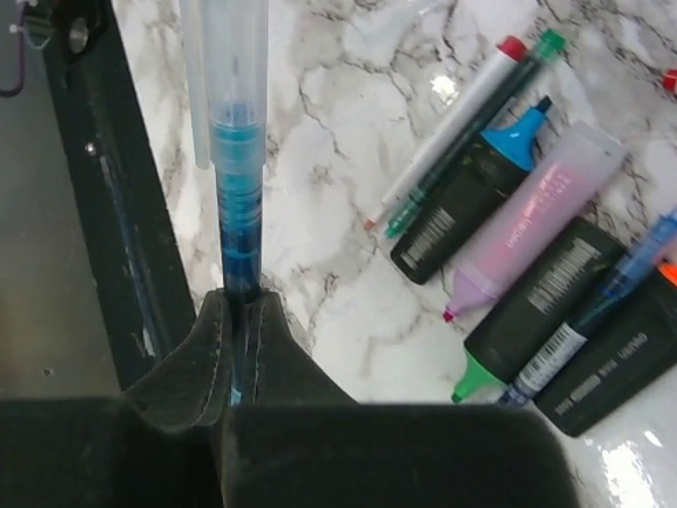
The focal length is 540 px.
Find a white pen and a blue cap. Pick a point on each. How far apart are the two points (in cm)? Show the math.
White pen: at (504, 59), depth ≈ 22.7 cm
Blue cap: at (512, 141), depth ≈ 22.4 cm
Difference in the image plane ≈ 3.5 cm
Depth difference = 22.7 - 22.4 = 0.3 cm
Distance = sqrt(difference in the image plane^2 + depth difference^2) = sqrt(3.5^2 + 0.3^2) = 3.5 cm
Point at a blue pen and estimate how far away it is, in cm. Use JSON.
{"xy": [647, 252], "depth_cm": 19.4}
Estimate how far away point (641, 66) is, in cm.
20.3
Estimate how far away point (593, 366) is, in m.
0.206
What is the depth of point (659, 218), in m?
0.194
